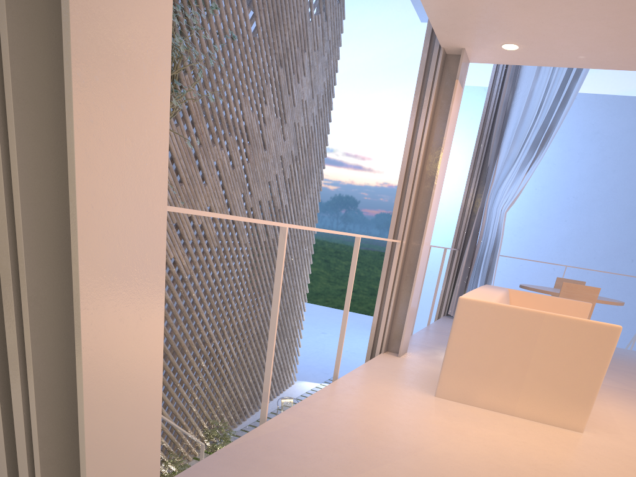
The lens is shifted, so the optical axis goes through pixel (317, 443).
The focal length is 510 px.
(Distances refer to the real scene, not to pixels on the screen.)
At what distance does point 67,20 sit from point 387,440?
1052 millimetres

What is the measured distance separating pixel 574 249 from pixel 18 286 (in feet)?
32.9

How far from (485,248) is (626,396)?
1.91 metres

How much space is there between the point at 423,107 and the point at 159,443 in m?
1.89

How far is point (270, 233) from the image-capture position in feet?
15.2

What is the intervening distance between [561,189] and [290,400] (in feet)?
22.7

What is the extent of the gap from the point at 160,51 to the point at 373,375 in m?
1.45

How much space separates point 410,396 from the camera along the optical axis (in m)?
1.77

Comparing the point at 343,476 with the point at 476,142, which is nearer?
the point at 343,476

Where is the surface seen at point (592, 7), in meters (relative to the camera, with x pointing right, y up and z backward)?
(0.77, 1.23, -1.44)

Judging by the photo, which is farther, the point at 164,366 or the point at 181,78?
the point at 164,366

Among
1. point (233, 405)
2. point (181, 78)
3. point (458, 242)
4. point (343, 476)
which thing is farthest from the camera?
point (233, 405)

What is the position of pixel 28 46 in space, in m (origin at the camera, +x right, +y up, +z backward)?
(-0.29, 0.40, -0.52)

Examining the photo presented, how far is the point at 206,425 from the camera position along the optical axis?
14.0 feet

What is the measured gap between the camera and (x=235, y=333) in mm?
4543

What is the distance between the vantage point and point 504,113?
3248mm

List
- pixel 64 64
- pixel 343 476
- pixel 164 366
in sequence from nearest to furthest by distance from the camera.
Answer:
pixel 64 64, pixel 343 476, pixel 164 366

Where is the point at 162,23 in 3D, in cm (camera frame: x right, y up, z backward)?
(-17, 47, -57)

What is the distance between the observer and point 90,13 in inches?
19.1

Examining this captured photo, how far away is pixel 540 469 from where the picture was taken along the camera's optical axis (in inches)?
52.2

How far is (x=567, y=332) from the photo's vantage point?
1593 millimetres

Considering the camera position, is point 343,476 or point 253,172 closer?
point 343,476

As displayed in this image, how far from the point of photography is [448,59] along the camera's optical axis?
77.4 inches
